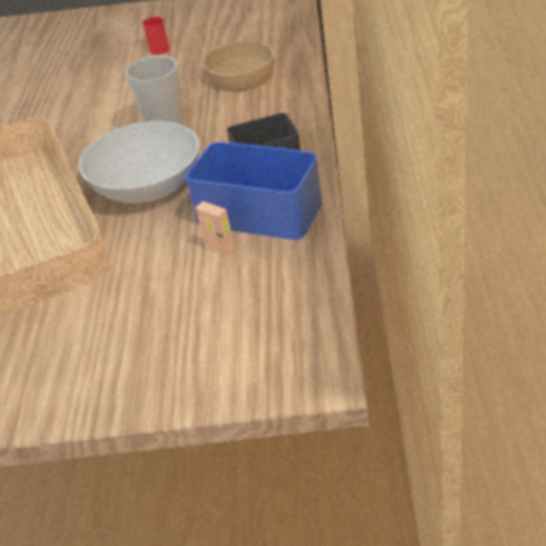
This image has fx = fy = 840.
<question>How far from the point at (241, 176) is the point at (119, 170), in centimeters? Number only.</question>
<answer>18</answer>
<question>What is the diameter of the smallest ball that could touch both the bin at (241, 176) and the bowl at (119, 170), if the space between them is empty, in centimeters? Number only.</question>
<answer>2</answer>
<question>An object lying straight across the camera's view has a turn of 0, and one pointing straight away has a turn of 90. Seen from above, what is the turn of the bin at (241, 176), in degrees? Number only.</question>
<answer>22</answer>
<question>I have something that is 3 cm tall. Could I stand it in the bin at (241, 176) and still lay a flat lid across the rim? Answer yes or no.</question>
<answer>yes</answer>
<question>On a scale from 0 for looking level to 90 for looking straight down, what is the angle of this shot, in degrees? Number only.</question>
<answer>41</answer>
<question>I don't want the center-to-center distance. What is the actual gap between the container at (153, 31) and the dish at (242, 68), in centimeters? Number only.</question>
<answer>11</answer>
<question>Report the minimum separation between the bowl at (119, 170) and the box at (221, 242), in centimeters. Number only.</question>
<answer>9</answer>
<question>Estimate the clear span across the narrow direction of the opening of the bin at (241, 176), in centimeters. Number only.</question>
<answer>8</answer>
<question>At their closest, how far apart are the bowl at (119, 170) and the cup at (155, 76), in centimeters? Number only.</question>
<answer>2</answer>
